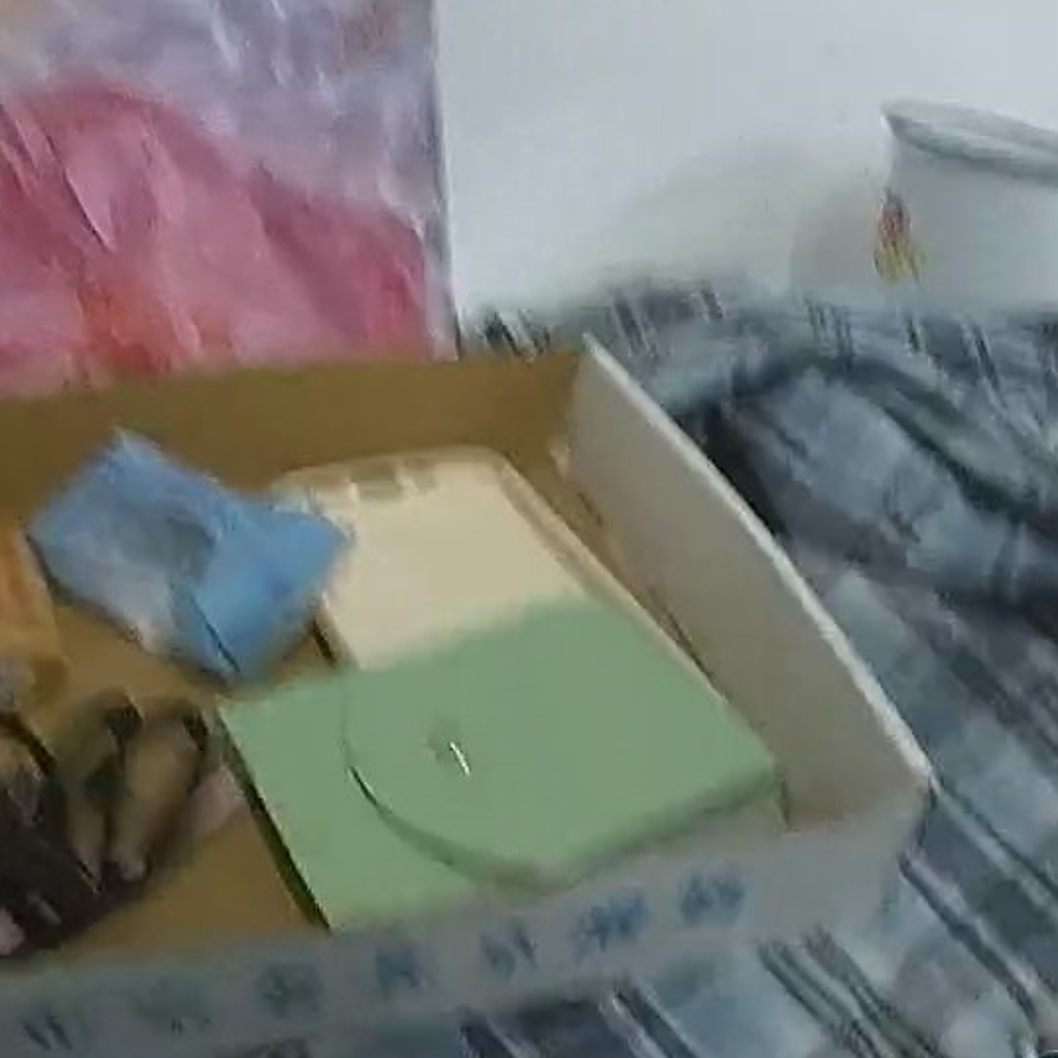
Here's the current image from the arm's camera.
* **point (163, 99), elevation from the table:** 112 mm
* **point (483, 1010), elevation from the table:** 0 mm
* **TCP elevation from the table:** 68 mm
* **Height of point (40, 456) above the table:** 33 mm
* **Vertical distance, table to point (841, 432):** 34 mm
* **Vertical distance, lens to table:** 177 mm
